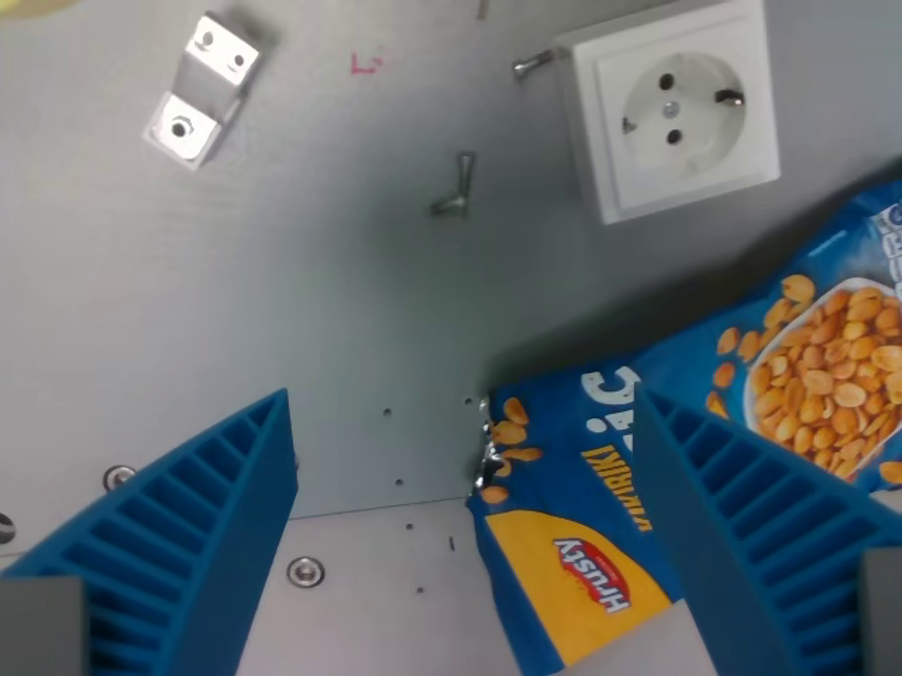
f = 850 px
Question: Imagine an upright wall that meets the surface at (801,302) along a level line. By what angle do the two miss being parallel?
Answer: 66°

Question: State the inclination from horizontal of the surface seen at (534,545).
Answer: 4°

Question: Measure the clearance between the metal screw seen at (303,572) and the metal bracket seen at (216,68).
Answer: 187 mm

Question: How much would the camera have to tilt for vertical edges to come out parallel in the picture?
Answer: 68°

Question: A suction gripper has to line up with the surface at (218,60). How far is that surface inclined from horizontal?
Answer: 8°

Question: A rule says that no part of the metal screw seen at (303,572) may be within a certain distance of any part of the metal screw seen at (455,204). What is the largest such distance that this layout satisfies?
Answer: 174 mm

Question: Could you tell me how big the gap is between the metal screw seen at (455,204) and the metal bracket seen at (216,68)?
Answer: 79 mm

